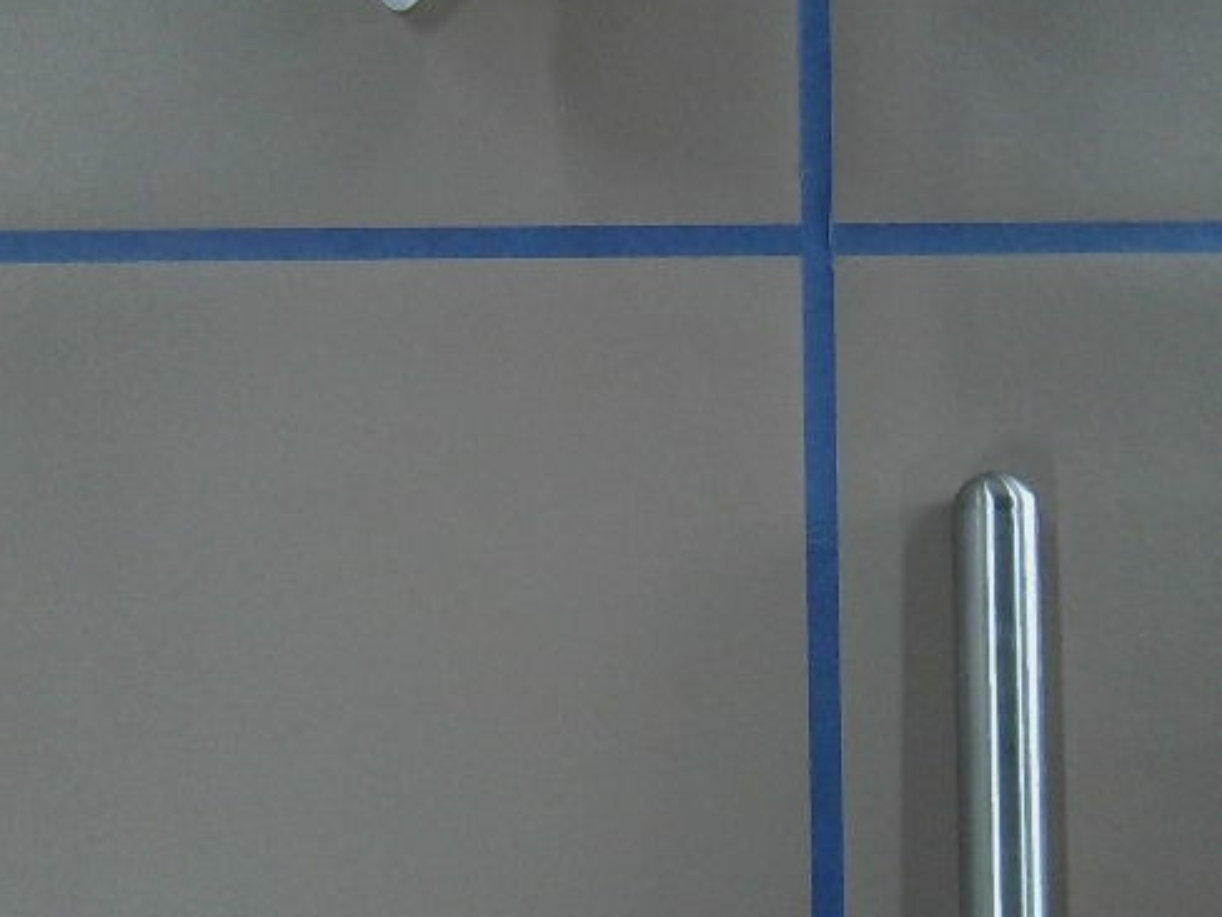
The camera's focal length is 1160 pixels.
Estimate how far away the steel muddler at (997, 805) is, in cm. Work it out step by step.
Real size ≈ 2.6 cm
Edge pixels: (960, 805), (1050, 805)
Size in pixels = 1050 − 960 = 90 px
Depth = focal length × real size / size in pixels = 1160 × 2.6 / 90 = 33.5 cm
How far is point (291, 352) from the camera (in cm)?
35.8
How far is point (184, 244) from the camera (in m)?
0.36
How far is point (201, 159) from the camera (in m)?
0.36
